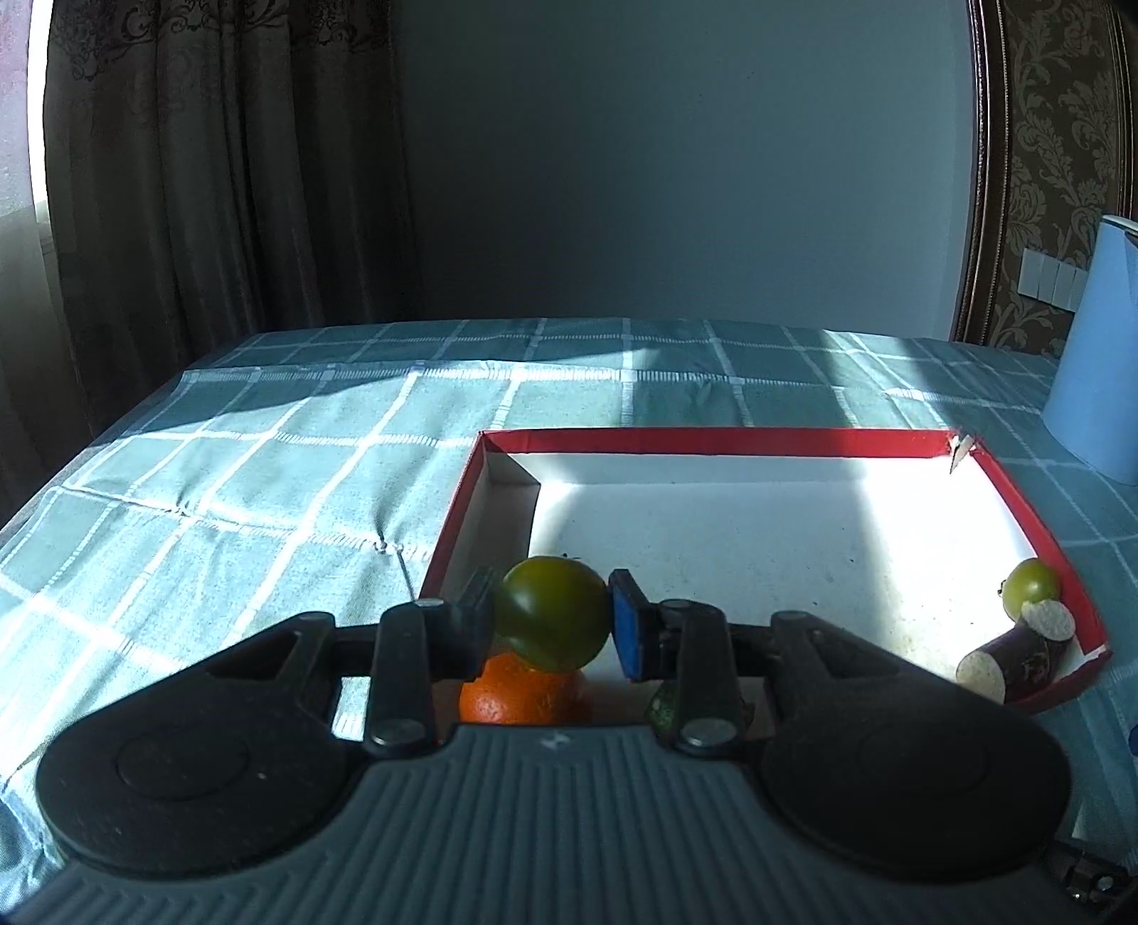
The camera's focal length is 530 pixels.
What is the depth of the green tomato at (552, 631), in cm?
14.2
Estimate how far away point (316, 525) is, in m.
0.279
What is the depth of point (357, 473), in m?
0.321
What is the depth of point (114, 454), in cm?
35.3
